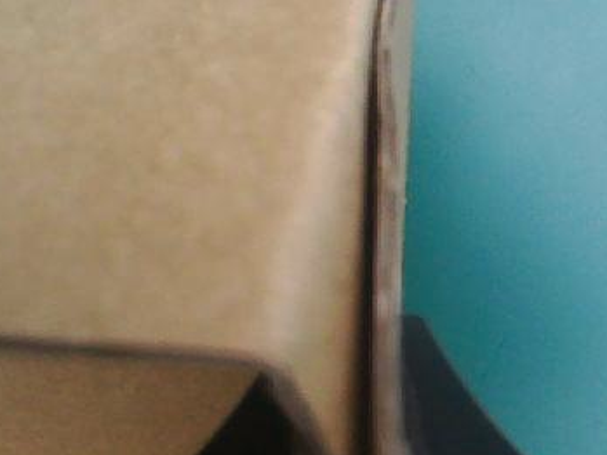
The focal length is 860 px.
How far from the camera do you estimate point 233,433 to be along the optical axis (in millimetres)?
90

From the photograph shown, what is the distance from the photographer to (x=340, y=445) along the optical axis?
0.091m

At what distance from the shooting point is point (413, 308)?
0.228 meters

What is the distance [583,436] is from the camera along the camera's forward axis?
0.222m

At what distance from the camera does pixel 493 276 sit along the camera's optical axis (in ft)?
0.736

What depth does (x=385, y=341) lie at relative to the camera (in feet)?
0.359

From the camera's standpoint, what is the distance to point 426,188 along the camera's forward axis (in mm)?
226

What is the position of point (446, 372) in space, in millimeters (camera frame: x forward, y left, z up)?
(102, -17, -17)

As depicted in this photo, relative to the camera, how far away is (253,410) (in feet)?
0.309

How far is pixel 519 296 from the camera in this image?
0.733ft

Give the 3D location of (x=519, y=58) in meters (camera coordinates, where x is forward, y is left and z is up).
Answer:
(0.220, -0.056, 0.044)

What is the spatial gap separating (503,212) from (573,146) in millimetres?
25

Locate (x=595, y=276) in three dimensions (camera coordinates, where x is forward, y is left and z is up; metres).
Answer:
(0.219, -0.075, -0.013)
